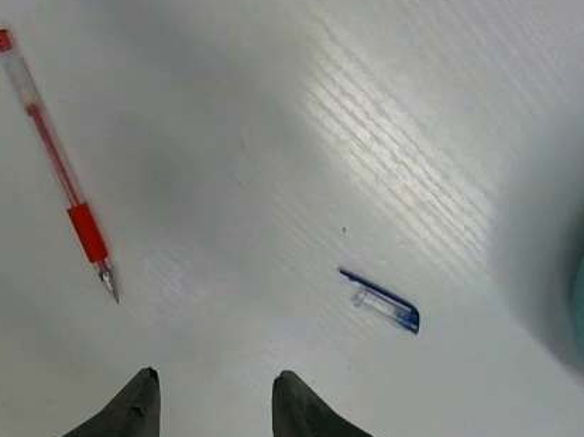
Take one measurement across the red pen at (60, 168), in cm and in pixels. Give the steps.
True size ~ 13.7 cm
Edge pixels: (1, 30), (118, 300)
Apparent size = sqrt((118 - 1)**2 + (300 - 30)**2) = 294 px
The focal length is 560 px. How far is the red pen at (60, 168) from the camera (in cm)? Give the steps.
Depth = focal length * true size / apparent size = 560 * 13.7 / 294 = 26.1 cm
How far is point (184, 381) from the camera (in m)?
0.310
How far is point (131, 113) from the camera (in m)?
0.258
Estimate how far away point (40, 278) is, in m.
0.294
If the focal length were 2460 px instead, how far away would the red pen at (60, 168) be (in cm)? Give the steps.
Depth = focal length * true size / apparent size = 2460 * 13.7 / 294 = 114.6 cm
